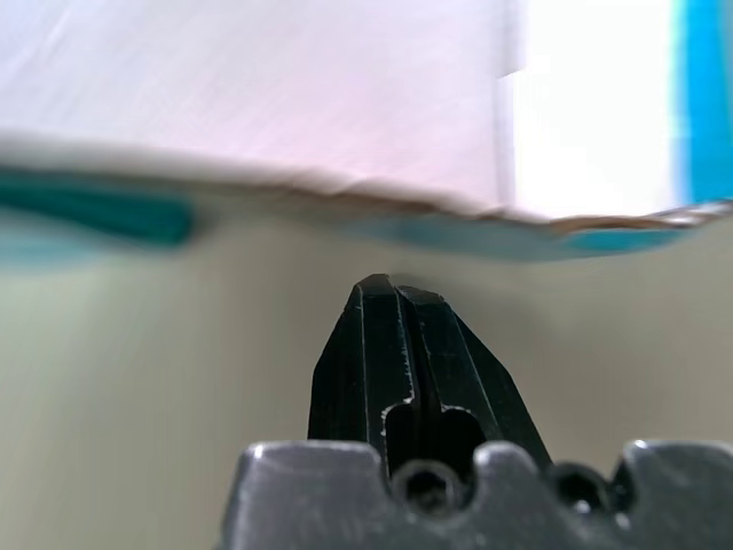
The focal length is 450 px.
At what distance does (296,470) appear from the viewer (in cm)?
4.8

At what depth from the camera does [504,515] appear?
47 mm

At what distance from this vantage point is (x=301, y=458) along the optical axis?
49 millimetres

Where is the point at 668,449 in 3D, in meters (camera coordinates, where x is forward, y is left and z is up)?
(0.053, -0.036, -0.021)

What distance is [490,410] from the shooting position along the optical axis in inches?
2.40

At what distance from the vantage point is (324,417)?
0.06m

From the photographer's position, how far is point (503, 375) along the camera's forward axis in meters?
0.07

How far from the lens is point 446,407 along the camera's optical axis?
6.1 cm

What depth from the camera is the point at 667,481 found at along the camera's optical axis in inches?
1.92

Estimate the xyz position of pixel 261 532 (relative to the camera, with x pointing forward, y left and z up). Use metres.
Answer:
(0.042, 0.009, -0.024)

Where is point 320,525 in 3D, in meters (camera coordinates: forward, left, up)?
(0.043, 0.004, -0.024)

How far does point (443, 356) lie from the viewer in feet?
0.22
